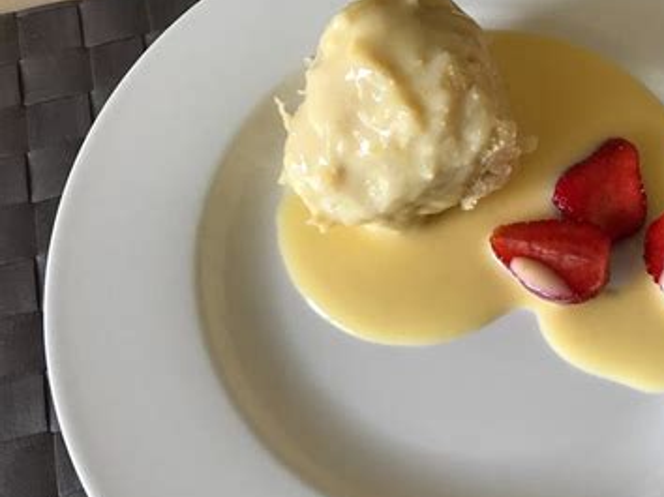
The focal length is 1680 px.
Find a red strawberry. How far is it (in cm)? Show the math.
Location: (556, 257)
Edge pixels: (492, 240), (606, 271)
Apparent size = sqrt((606 - 492)^2 + (271 - 240)^2) = 118 px
True size: about 3.6 cm
Distance = focal length * true size / apparent size = 1680 * 3.6 / 118 = 51.3 cm
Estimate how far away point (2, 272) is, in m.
0.542
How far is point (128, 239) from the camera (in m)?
0.515
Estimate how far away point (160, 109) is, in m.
0.538
